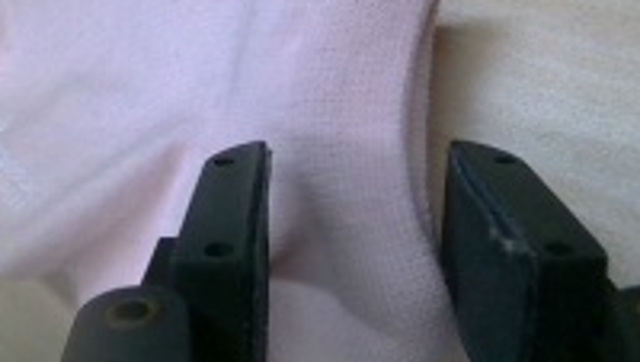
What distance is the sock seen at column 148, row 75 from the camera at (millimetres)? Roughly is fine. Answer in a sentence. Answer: In camera coordinates, the sock seen at column 148, row 75 has a depth of 153 millimetres.
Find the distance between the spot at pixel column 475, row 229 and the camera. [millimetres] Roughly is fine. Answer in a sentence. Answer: The camera depth at the spot at pixel column 475, row 229 is 82 millimetres.
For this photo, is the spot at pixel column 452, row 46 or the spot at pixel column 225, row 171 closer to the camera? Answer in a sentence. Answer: Of the two, the spot at pixel column 452, row 46 and the spot at pixel column 225, row 171, the one nearest the camera is the spot at pixel column 225, row 171.
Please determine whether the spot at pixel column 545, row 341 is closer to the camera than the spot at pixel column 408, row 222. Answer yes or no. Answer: yes
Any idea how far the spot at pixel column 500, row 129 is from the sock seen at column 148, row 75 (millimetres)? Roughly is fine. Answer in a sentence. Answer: The segment joining the spot at pixel column 500, row 129 and the sock seen at column 148, row 75 has a length of 80 millimetres.
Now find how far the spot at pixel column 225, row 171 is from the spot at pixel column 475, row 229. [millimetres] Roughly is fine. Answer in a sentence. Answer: The vector from the spot at pixel column 475, row 229 to the spot at pixel column 225, row 171 has a length of 32 millimetres.
